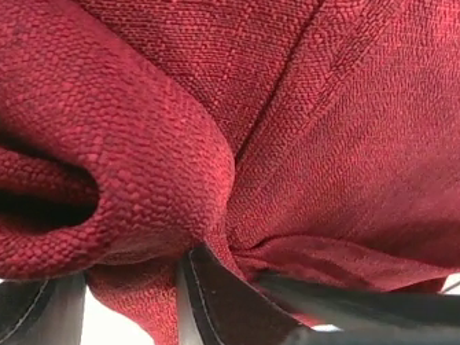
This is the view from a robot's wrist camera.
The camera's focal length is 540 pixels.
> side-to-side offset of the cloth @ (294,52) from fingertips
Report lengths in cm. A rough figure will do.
Right by 4 centimeters
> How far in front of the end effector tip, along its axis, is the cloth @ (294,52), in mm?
11 millimeters
